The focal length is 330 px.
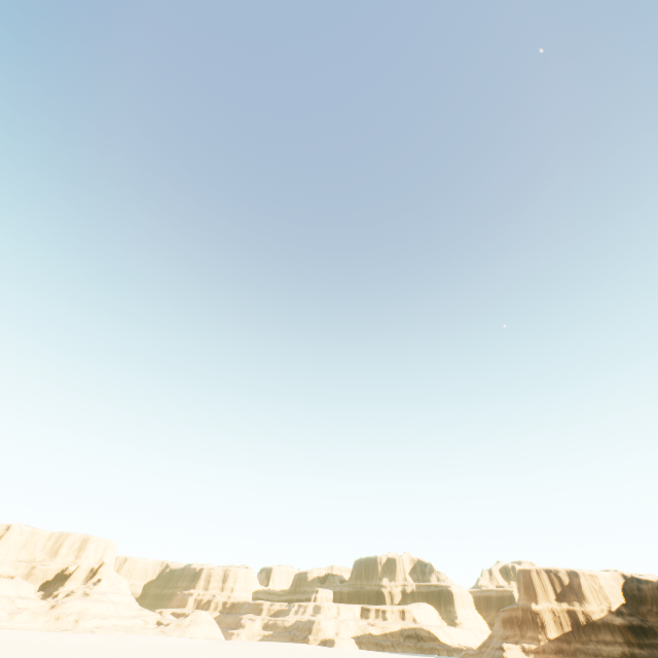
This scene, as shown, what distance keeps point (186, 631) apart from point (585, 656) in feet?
259

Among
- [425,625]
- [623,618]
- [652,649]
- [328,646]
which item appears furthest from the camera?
[425,625]

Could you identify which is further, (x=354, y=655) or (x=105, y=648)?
(x=354, y=655)

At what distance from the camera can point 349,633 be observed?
239 feet

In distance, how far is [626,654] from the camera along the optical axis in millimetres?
54188

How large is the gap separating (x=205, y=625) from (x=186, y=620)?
4.52m

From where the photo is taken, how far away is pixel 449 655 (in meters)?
69.9

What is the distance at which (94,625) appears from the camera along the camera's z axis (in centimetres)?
6981

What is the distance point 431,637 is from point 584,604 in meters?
32.2

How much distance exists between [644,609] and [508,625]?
2471 cm

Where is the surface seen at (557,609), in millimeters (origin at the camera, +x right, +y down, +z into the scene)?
(43218, 52930, 62156)

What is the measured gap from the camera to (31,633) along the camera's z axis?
183ft

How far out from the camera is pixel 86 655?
3806 centimetres

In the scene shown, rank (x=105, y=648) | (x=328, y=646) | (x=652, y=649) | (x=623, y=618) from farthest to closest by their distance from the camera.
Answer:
(x=328, y=646) → (x=623, y=618) → (x=652, y=649) → (x=105, y=648)

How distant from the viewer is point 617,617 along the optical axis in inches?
2308

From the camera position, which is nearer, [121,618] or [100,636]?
[100,636]

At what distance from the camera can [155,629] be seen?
74.9 m

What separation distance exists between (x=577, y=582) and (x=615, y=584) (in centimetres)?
773

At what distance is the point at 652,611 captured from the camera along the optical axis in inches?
2382

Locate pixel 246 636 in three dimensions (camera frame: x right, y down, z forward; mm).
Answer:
(-19858, 73881, 78938)

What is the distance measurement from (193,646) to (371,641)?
3692 centimetres

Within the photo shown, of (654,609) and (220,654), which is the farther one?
(654,609)

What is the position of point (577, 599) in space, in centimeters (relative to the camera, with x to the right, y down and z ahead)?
(4703, 5131, 6231)
